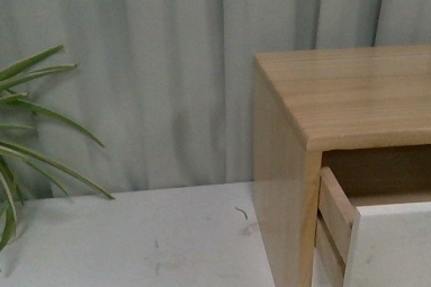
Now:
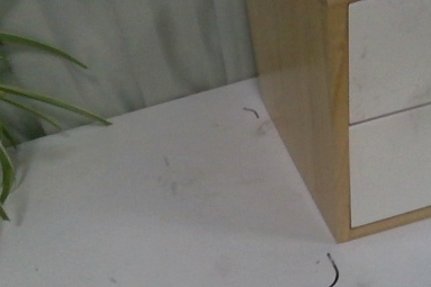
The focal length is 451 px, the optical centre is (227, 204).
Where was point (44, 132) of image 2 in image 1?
[52, 194]
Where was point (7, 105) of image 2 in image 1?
[25, 165]
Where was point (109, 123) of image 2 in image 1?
[112, 197]
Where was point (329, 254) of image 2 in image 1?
out of view
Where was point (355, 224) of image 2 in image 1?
out of view
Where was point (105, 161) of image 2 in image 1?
[101, 232]
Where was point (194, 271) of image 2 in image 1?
out of view
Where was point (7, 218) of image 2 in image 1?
out of view
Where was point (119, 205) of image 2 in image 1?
[105, 275]
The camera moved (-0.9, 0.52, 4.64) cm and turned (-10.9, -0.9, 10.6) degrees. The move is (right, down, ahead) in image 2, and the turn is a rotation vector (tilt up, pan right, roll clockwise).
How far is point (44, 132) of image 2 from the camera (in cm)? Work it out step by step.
Same point in image 1: (52, 194)
Lens distortion: small
With the camera's turn undone = (52, 194) rotated by (10.9, 0.9, -10.6) degrees = (51, 140)
Shift in y = 140 - 132 = 8 px, too small to triangulate
Depth ≈ 59.7 cm
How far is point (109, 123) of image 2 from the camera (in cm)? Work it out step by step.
Same point in image 1: (112, 197)
Lens distortion: small
With the camera's turn undone = (112, 197) rotated by (10.9, 0.9, -10.6) degrees = (110, 132)
Shift in y = 132 - 123 = 9 px, too small to triangulate
Depth ≈ 59.5 cm
